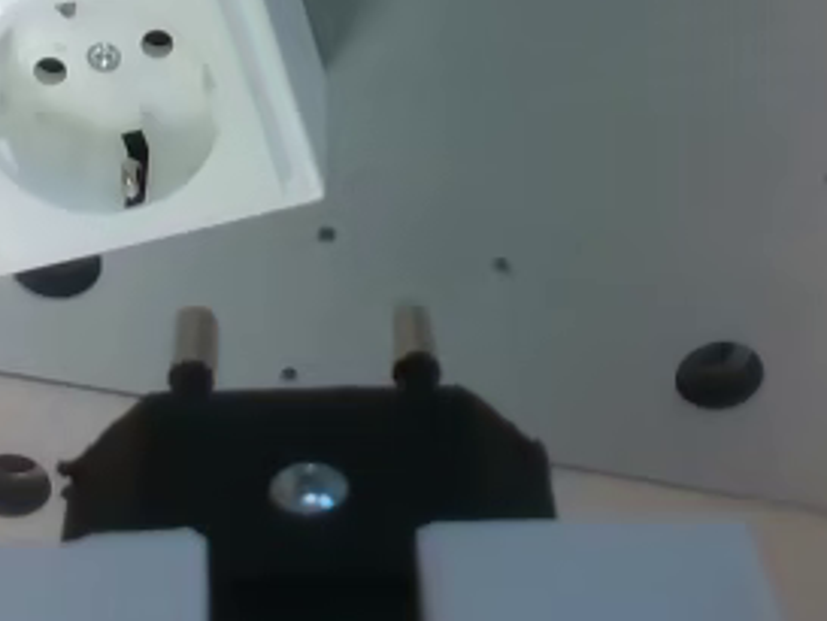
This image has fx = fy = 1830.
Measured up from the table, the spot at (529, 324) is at 0.0 cm.
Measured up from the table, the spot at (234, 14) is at 4.8 cm.
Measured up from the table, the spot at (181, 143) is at 4.1 cm.
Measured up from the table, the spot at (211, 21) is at 4.9 cm.
